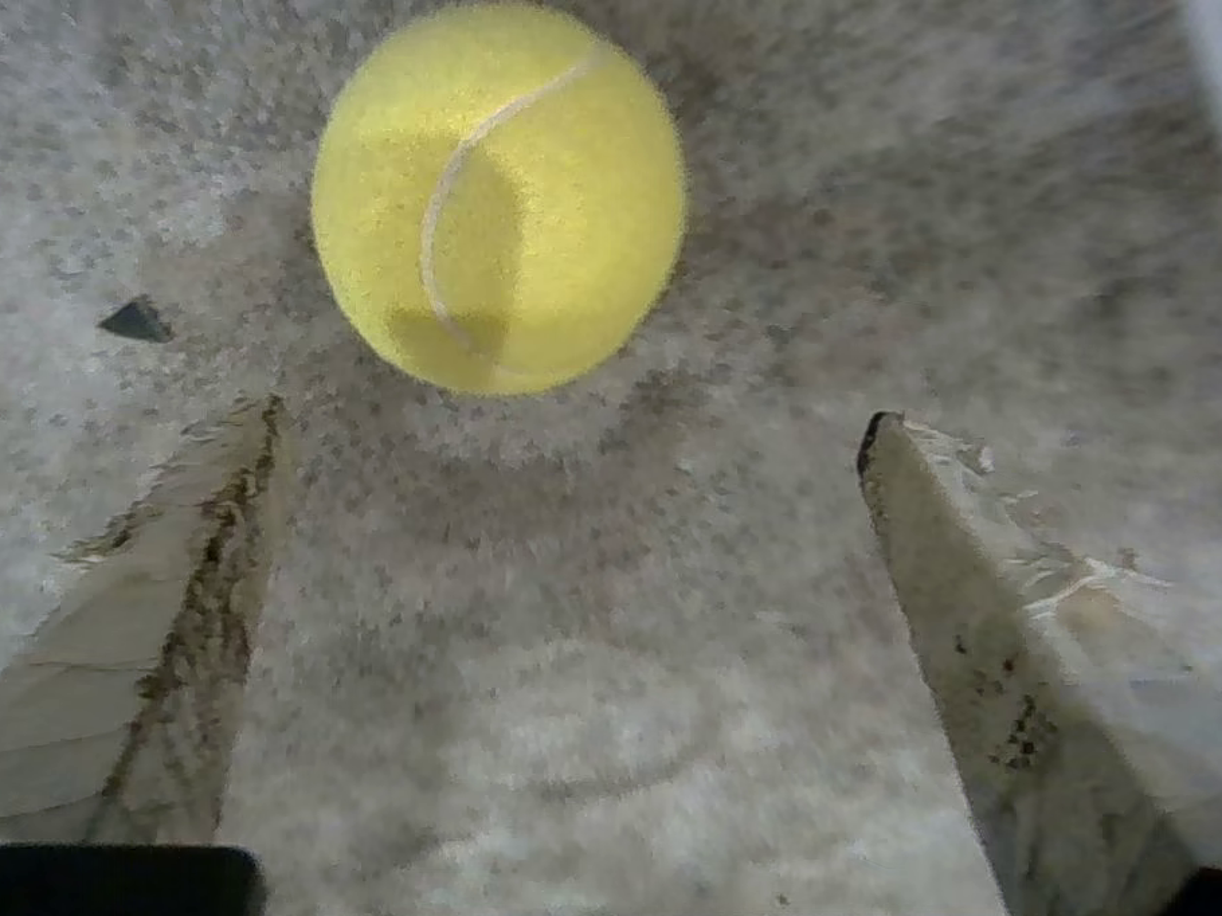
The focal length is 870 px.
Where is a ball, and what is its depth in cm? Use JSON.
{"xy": [498, 200], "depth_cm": 13.2}
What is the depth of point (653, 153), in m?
0.137
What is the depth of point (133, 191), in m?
0.191
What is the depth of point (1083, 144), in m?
0.173
